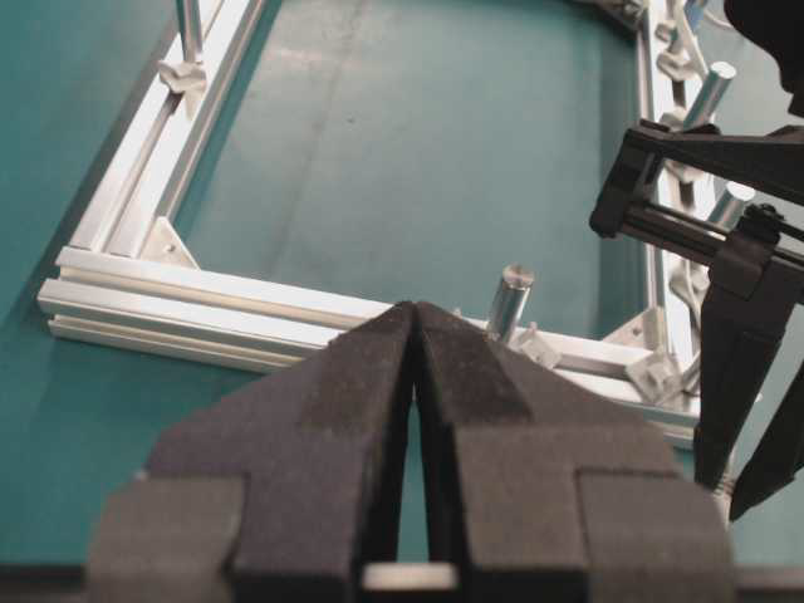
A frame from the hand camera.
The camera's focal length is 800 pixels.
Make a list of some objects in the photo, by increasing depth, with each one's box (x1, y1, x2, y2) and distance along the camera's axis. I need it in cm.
1. metal cylindrical peg: [486, 264, 535, 344], 30.8 cm
2. white plastic clip: [626, 347, 683, 406], 33.9 cm
3. white plastic clip: [509, 323, 562, 369], 34.4 cm
4. metal cylindrical peg: [709, 182, 755, 229], 34.6 cm
5. silver aluminum frame: [38, 0, 700, 448], 34.9 cm
6. white plastic clip: [670, 259, 710, 330], 37.2 cm
7. metal cylindrical peg: [682, 62, 736, 129], 38.7 cm
8. metal cylindrical peg: [176, 0, 204, 63], 41.3 cm
9. white plastic clip: [158, 62, 206, 94], 41.7 cm

